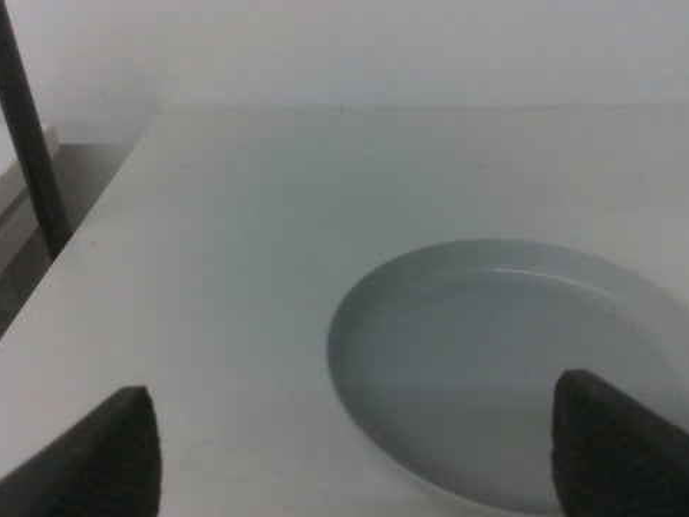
What about the dark pole, within 70 centimetres of the jaw tips?
yes
